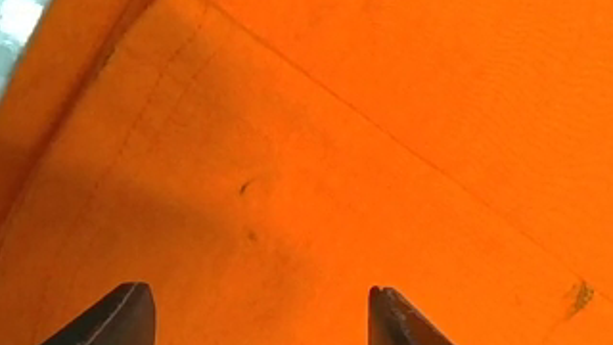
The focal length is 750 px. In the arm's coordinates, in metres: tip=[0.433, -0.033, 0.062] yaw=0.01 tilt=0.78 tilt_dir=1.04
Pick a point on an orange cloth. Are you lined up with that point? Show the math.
Orange cloth: at (499, 16)
Going straight down, the gripper lands at: (179, 240)
Offset right in the picture ≈ 0.104 m
Offset up in the picture ≈ 0.057 m
Picture right, in the arm's axes = (cos(yaw), sin(yaw)) = (cos(0.01), sin(0.01)) = (1.000, 0.010)
Picture up, in the arm's axes = (-sin(yaw), cos(yaw)) = (-0.010, 1.000)
Move = offset right × picture right + offset up × picture up = 0.104 × (1.000, 0.010) + 0.057 × (-0.010, 1.000) = (0.103, 0.058) m
Target = tip + move = (0.433, -0.033) + (0.103, 0.058) = (0.536, 0.025) m
Distance to move = √(0.103² + 0.058²) = 0.118 m
Lined up (within 0.02 m)? 0.118 ≥ 0.02, so no
